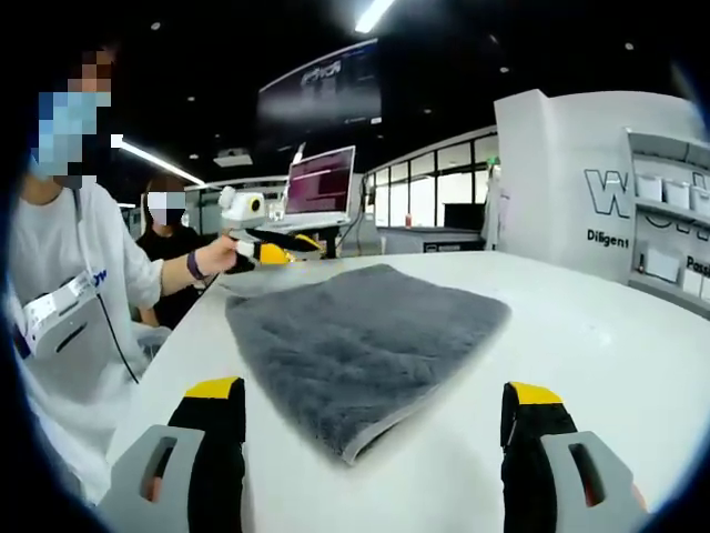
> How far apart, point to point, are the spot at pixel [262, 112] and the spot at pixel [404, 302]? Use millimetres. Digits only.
1003
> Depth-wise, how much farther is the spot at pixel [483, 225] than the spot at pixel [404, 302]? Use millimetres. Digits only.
2112
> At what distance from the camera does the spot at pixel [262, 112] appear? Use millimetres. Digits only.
759
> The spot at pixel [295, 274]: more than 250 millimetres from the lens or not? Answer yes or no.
yes
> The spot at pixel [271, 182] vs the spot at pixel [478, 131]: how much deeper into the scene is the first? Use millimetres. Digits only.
2530
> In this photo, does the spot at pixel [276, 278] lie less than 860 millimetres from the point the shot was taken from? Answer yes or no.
yes
